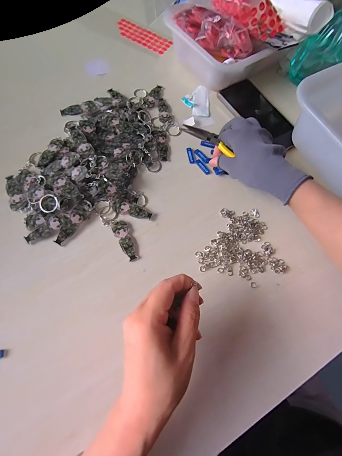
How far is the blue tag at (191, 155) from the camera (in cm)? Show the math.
Edge pixels: (188, 147), (192, 164)
Actual size ≈ 2.8 cm
Size in pixels = √((192 − 188)² + (164 − 147)²) = 17 px
Focal length ≈ 220 px
Depth = focal length × actual size ÷ size in pixels = 220 × 2.8 ÷ 17 = 36.2 cm
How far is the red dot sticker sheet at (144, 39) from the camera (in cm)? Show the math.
Edge pixels: (117, 23), (169, 47)
Actual size ≈ 12.3 cm
Size in pixels = √((169 − 117)² + (47 − 23)²) = 57 px
Depth = focal length × actual size ÷ size in pixels = 220 × 12.3 ÷ 57 = 47.5 cm
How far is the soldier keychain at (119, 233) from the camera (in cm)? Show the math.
Edge pixels: (98, 201), (138, 257)
Actual size ≈ 9.6 cm
Size in pixels = √((138 − 98)² + (257 − 201)²) = 69 px
Depth = focal length × actual size ÷ size in pixels = 220 × 9.6 ÷ 69 = 30.6 cm
